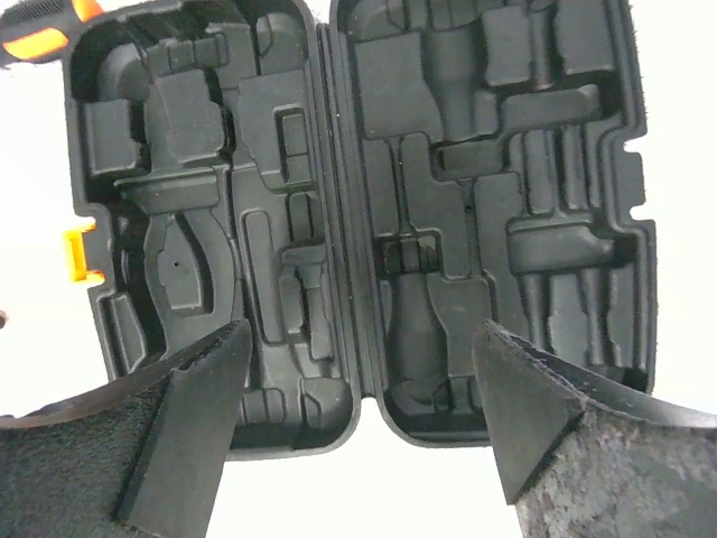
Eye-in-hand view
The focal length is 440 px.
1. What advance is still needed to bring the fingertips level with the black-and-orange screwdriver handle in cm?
17.8cm
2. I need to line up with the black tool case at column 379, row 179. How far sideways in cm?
right by 0.9cm
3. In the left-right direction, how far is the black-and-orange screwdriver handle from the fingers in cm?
left by 18.2cm
